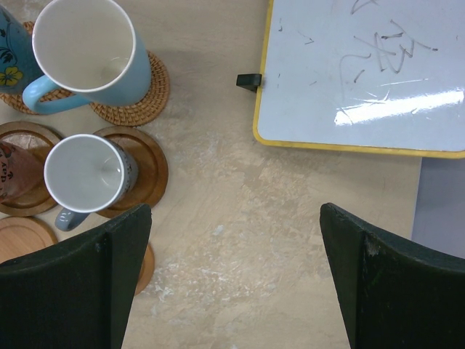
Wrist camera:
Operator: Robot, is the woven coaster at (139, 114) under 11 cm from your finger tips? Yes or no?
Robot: no
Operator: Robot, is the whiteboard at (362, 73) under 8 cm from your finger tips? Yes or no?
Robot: no
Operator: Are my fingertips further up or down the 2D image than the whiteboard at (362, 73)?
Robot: down
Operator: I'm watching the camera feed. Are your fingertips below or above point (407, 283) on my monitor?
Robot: above
